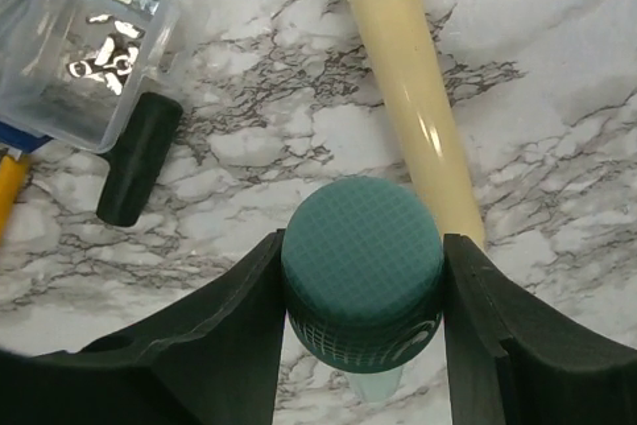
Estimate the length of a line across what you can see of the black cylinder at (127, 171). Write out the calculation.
Actual span ≈ 7.4 cm
Endpoints: (105, 223), (160, 95)
Span in the image = √((160 - 105)² + (223 - 95)²) = 139 px
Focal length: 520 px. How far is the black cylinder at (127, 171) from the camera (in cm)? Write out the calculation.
Depth = focal length × actual span / span in the image = 520 × 7.4 / 139 = 27.7 cm
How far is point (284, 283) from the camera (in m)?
0.124
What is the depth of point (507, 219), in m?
0.331
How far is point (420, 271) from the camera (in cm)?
12.3
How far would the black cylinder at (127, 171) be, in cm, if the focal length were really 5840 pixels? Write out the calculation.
Depth = focal length × actual span / span in the image = 5840 × 7.4 / 139 = 310.9 cm
